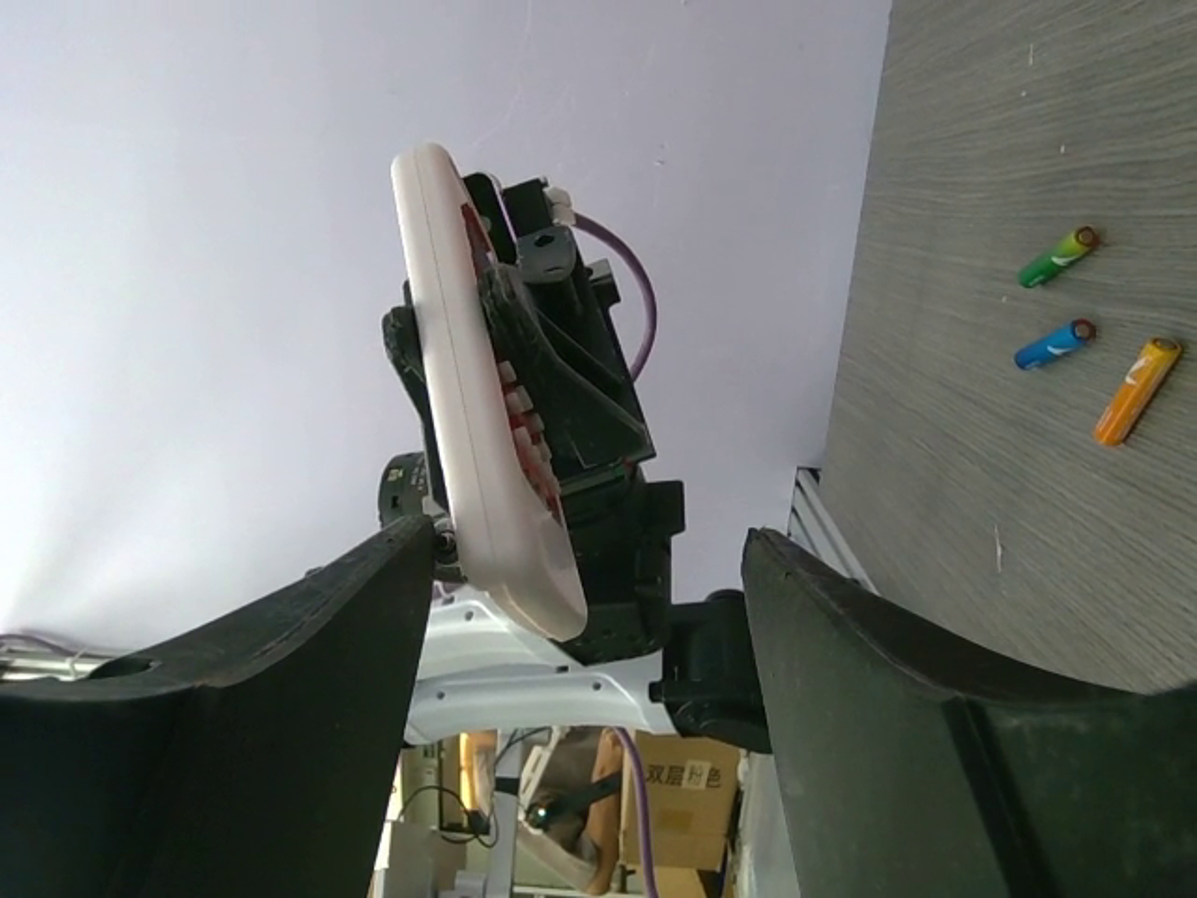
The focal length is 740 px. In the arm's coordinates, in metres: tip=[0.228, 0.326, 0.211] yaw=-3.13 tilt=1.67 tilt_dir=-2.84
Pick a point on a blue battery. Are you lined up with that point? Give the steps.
Blue battery: at (1078, 332)
Where the gripper would land if it went straight down: (587, 537)
Offset right in the image ≈ 0.139 m
Offset up in the image ≈ 0.106 m
Image right, in the arm's axes = (cos(yaw), sin(yaw)) = (cos(-3.13), sin(-3.13)) = (-1.000, -0.012)
Image up, in the arm's axes = (-sin(yaw), cos(yaw)) = (0.012, -1.000)
Move = offset right * image right + offset up * image up = 0.139 * (-1.000, -0.012) + 0.106 * (0.012, -1.000) = (-0.138, -0.108) m
Target = tip + move = (0.228, 0.326) + (-0.138, -0.108) = (0.090, 0.218) m
Length of the move = sqrt((-0.138)^2 + (-0.108)^2) = 0.175 m
Lined up (within 0.02 m)? 0.175 >= 0.02, so no
